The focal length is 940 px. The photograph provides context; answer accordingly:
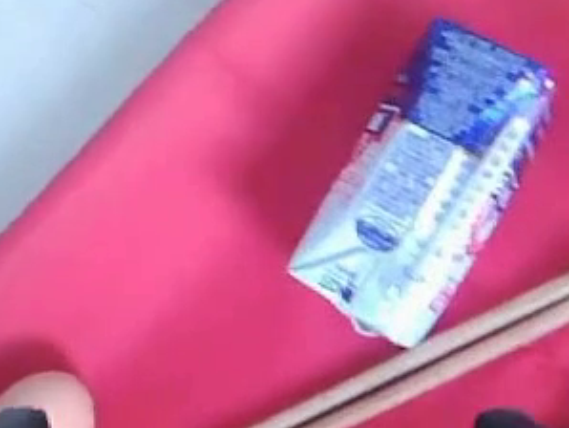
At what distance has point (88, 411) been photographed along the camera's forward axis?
363mm

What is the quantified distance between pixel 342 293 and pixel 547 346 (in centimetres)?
7.6

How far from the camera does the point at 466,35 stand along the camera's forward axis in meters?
0.32

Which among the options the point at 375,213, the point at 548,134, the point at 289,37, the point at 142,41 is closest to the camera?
the point at 375,213

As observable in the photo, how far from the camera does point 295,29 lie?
37.2cm

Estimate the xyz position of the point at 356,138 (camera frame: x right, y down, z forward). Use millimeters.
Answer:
(27, -29, 363)

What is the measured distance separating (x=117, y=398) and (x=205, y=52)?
142mm

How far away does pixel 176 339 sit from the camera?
1.211ft

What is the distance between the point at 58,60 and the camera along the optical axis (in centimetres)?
42.9

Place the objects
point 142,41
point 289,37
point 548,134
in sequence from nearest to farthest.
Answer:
point 548,134 < point 289,37 < point 142,41

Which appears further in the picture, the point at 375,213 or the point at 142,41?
the point at 142,41

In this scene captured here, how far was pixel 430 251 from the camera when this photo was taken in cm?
30.3

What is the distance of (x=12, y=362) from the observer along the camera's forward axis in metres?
0.38

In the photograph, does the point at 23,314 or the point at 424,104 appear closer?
the point at 424,104

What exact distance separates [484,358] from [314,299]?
66 mm

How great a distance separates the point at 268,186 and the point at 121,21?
114mm

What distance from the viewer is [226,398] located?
1.177ft

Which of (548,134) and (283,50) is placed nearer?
(548,134)

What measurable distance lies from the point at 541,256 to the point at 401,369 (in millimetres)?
63

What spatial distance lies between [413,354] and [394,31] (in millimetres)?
123

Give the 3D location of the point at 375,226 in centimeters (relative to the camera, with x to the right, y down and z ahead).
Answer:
(3.0, 0.4, 31.1)

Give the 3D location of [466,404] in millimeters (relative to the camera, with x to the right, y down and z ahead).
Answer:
(64, 67, 332)

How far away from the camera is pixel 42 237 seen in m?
0.38
